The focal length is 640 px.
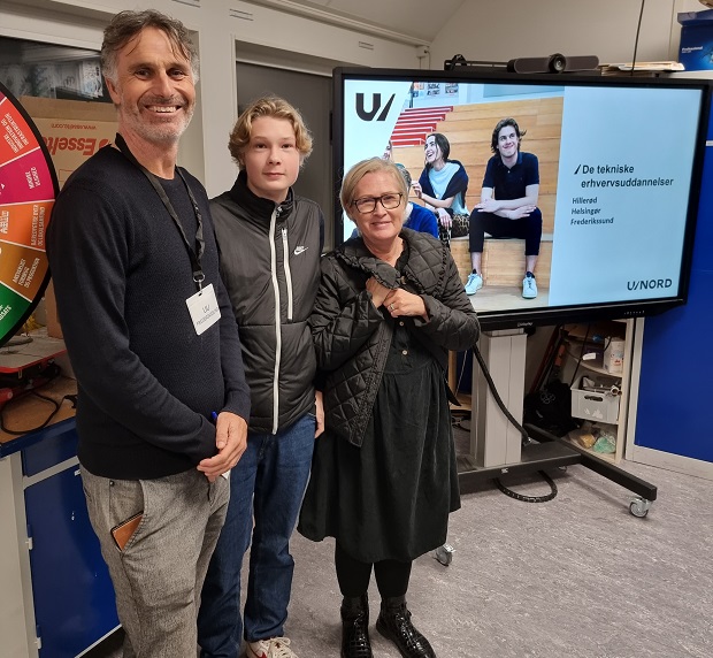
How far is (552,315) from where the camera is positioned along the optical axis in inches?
103

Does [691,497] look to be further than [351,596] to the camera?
Yes

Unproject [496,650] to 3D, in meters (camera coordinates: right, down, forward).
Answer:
(0.42, 0.97, 1.92)

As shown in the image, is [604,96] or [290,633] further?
[604,96]

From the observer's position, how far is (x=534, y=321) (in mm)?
2576

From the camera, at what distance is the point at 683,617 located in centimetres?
207

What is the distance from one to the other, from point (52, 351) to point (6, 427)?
0.26 m

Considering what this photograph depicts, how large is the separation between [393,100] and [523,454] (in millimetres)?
1678

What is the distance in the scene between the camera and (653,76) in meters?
2.73

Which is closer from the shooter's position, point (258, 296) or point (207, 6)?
point (258, 296)

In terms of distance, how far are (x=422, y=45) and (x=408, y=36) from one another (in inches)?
6.5

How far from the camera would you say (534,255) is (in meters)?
2.52

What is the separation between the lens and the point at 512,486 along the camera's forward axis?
2930 millimetres

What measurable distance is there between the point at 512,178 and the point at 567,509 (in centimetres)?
141

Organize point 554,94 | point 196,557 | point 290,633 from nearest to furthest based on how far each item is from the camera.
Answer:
point 196,557
point 290,633
point 554,94

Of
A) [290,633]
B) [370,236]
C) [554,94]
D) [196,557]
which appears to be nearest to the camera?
[196,557]

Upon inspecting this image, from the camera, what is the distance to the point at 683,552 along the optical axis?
2.42 m

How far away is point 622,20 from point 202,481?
3.18 metres

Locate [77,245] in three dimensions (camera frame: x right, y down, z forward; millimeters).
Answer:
(-459, -137, 1047)

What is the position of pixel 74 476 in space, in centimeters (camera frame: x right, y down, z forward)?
(-74, 39, 166)

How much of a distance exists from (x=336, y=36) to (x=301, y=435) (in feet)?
8.07

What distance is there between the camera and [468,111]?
2336 millimetres

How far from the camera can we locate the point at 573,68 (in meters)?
2.46
